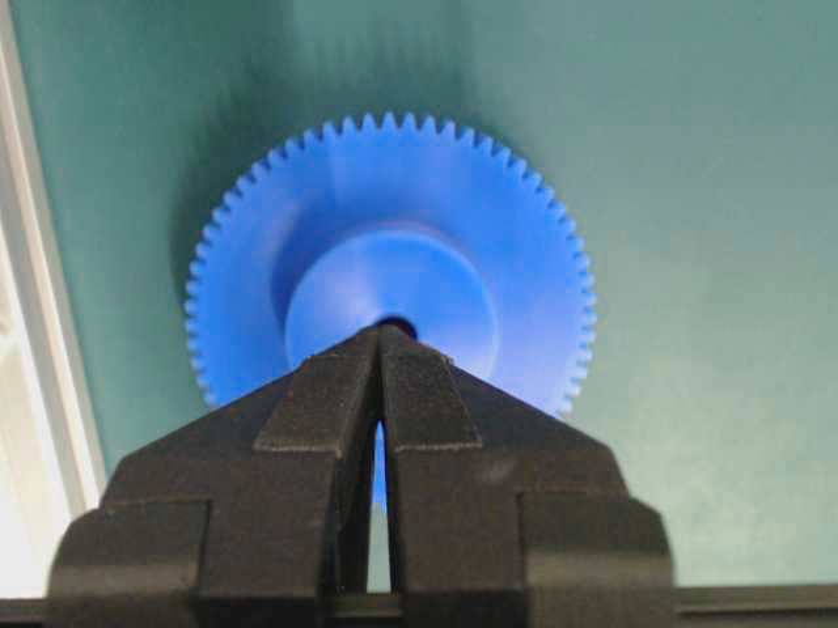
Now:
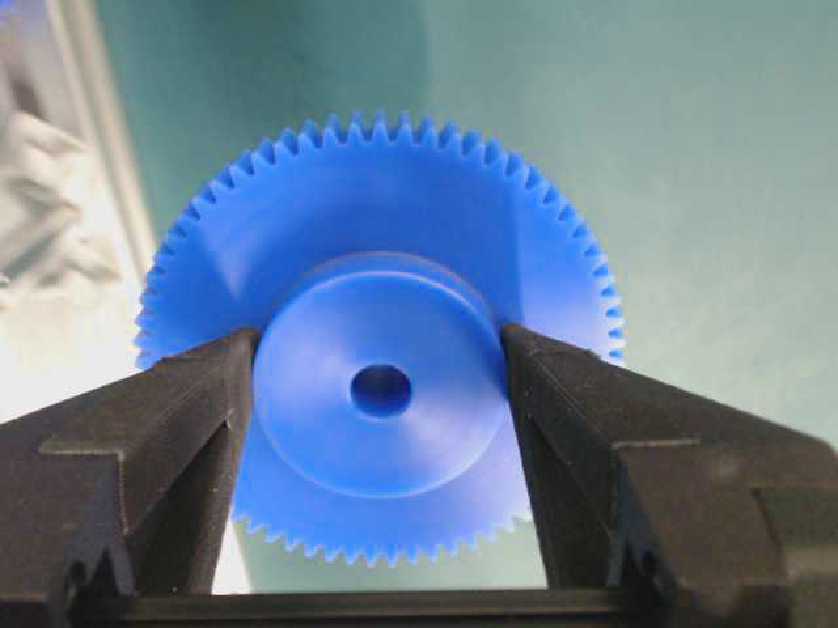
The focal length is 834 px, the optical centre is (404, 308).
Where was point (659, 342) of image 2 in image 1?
[662, 432]
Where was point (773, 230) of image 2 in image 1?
[800, 298]
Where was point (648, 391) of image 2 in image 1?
on the gripper
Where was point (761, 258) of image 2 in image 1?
[786, 332]
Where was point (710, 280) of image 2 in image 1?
[725, 357]
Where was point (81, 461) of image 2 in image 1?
on the gripper
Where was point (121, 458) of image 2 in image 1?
on the gripper
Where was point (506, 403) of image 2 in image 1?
moved
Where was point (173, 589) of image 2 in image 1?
on the gripper
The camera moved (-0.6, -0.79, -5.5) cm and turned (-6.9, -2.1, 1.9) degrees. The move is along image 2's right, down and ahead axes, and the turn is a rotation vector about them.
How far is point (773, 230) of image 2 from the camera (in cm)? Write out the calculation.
Same point in image 1: (800, 298)
Lens distortion: small
Without the rotation = (800, 298) rotated by (6.9, 2.1, -1.9) degrees = (840, 182)
Disparity in x = 840 − 773 = 67 px
Pixels from centre = 840 − 404 = 436 px
Depth = (focal length × move right − pixels from centre × move ahead) / disparity = (834 × (-0.6) − 436 × (-5.5)) / 67 = (-500.4 − (-2398)) / 67 = 1897.6 / 67 = 28.3 cm
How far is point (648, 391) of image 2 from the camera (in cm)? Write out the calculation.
Same point in image 1: it moves with the camera, so can't triangulate
Depth ≈ 11.3 cm
